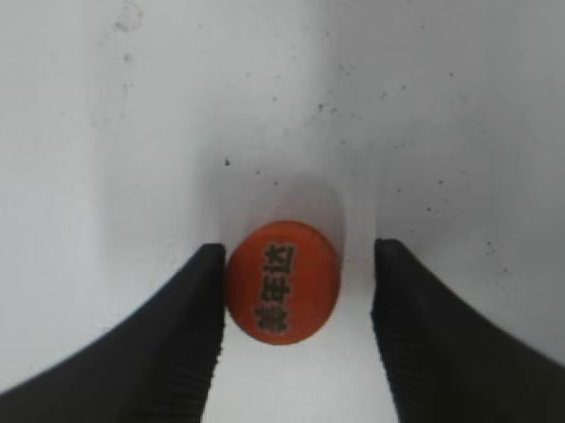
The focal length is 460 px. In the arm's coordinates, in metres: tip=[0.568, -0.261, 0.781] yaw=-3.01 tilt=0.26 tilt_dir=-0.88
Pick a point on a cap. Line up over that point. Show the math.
Cap: pixel (282, 280)
Spot straight below the gripper: (301, 276)
Error right in the picture: about -0.003 m
Error up in the picture: about 0.003 m
Picture right, in the arm's axes = (cos(yaw), sin(yaw)) = (cos(-3.01), sin(-3.01)) = (-0.991, -0.131)
Picture up, in the arm's axes = (-sin(yaw), cos(yaw)) = (0.131, -0.991)
Move = error right * picture right + error up * picture up = -0.003 * (-0.991, -0.131) + 0.003 * (0.131, -0.991) = (0.003, -0.003) m
New position = tip + move = (0.568, -0.261) + (0.003, -0.003) = (0.571, -0.264) m
Distance to move = sqrt(0.003^2 + (-0.003)^2) = 0.004 m
Lined up to begin with (within 0.02 m)? 0.004 < 0.02, so yes
